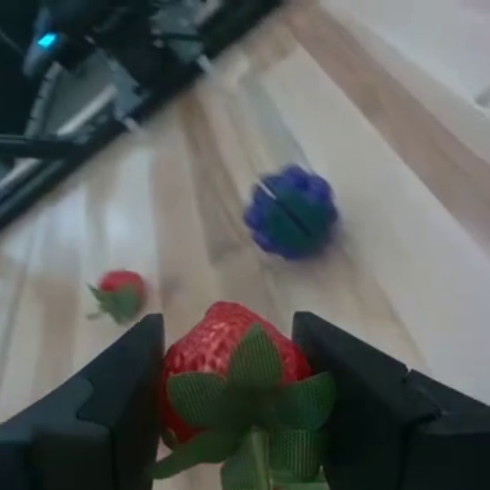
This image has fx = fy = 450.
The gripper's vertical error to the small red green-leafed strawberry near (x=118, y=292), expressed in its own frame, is 7.8 centimeters down.
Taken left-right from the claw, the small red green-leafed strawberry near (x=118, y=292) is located 5.8 centimeters left.
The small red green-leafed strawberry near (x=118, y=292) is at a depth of 30.8 centimeters.
